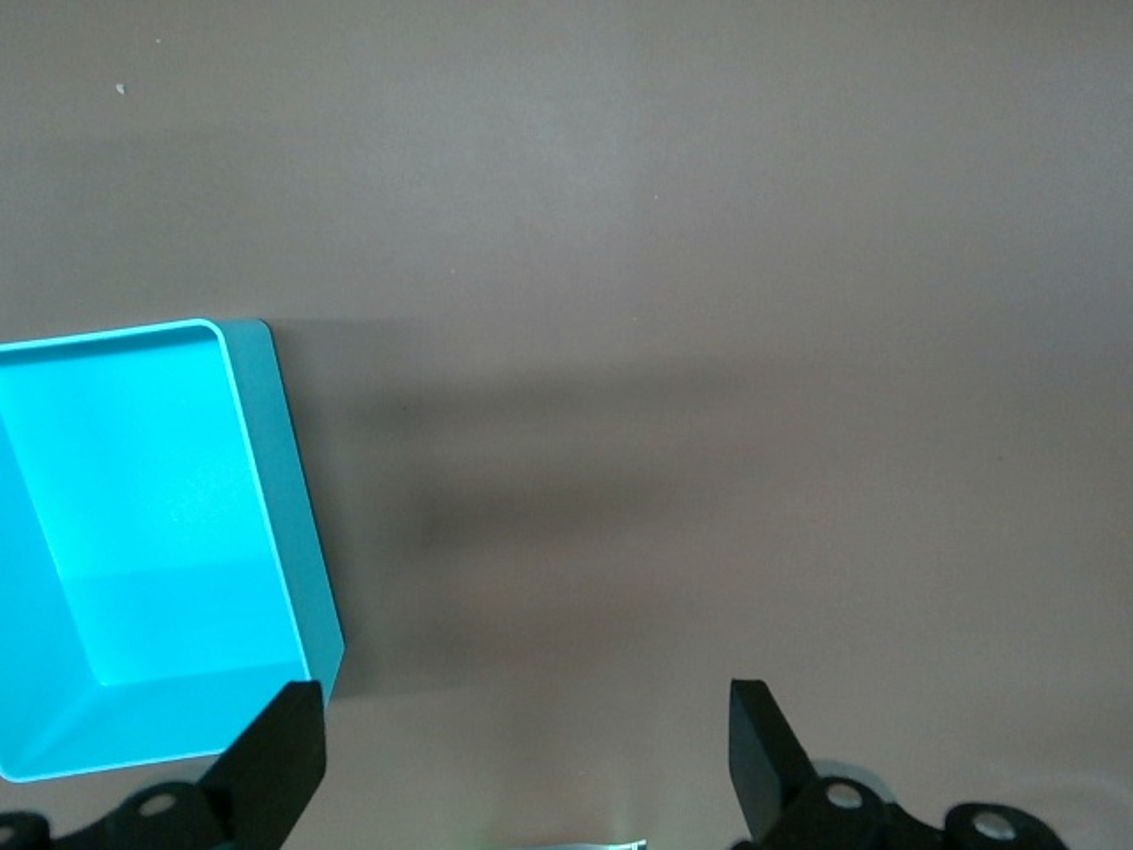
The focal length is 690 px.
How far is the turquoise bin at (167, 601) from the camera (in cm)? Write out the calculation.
Physical size ≈ 33.5 cm
Opposite edges: (121, 330), (178, 757)
Size in pixels = √((178 - 121)² + (757 - 330)²) = 431 px
Depth = focal length × physical size / size in pixels = 690 × 33.5 / 431 = 53.6 cm
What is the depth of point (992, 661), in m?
0.65
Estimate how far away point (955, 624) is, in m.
0.63
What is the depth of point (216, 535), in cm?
57.4
